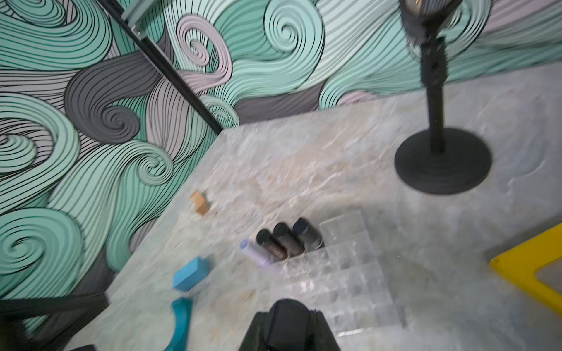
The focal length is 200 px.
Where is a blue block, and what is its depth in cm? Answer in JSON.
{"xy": [196, 269], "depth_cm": 34.1}
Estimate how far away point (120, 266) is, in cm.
54.9
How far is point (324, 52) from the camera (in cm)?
44.4
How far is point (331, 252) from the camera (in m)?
0.271
